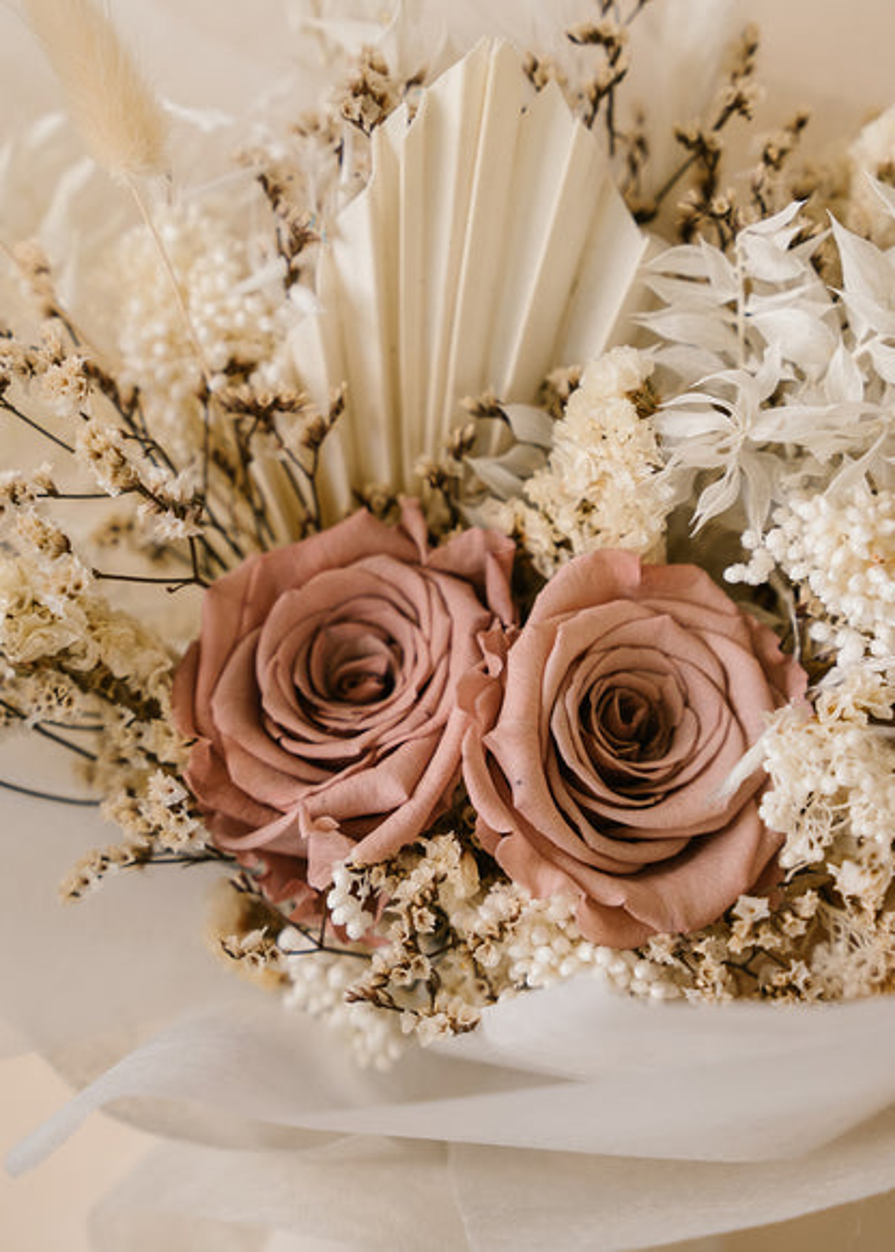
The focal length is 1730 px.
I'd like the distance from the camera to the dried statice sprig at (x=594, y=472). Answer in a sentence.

From the lens, the dried statice sprig at (x=594, y=472) is about 28.5cm away.

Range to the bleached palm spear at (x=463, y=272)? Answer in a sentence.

Relative to the camera, the bleached palm spear at (x=463, y=272) sits at a depth of 30.1cm.

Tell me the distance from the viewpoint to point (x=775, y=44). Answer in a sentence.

The camera sees point (x=775, y=44) at a depth of 37.4cm.

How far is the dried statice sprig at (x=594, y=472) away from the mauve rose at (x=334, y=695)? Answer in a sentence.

The distance of the dried statice sprig at (x=594, y=472) from the mauve rose at (x=334, y=695) is about 6.0cm.

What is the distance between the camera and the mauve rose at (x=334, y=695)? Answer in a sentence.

The scene depth at the mauve rose at (x=334, y=695) is 30.1cm.

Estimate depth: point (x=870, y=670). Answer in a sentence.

Point (x=870, y=670) has a depth from the camera of 26.5cm.

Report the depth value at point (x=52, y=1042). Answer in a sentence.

The image puts point (x=52, y=1042) at a depth of 30.4cm.

